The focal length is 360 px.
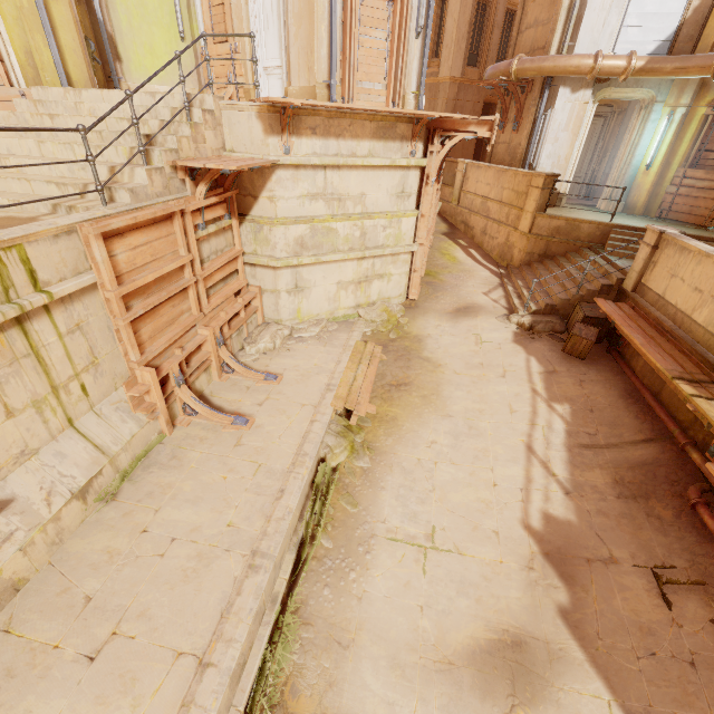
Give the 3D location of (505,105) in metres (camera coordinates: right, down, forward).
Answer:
(5.67, -9.57, 13.59)

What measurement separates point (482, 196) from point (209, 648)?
1597 centimetres

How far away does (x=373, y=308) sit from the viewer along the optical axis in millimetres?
10477

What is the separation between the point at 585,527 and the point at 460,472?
82.9 inches

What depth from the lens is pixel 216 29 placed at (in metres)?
10.8

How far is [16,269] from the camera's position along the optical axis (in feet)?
13.1

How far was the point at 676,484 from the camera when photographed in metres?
6.03

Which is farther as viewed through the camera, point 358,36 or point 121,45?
point 121,45

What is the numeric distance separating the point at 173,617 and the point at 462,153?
24281 mm

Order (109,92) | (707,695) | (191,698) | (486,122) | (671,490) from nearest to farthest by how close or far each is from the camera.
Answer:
(191,698) → (707,695) → (671,490) → (109,92) → (486,122)

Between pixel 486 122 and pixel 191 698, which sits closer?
pixel 191 698

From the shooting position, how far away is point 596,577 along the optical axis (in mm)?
5301

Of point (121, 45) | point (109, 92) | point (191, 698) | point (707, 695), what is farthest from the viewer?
point (121, 45)

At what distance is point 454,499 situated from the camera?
21.0 feet

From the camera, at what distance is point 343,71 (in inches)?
364

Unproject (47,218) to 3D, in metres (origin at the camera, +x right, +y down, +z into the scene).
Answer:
(-4.34, -1.95, 5.00)

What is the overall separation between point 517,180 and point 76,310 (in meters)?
13.6

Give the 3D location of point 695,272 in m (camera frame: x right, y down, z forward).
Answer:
(6.56, -1.63, 6.91)

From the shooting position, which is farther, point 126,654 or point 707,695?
point 707,695

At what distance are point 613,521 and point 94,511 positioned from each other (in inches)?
316

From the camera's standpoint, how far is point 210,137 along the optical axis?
7.14m

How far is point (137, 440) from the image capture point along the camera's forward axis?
18.7ft

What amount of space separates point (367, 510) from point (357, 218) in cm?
685
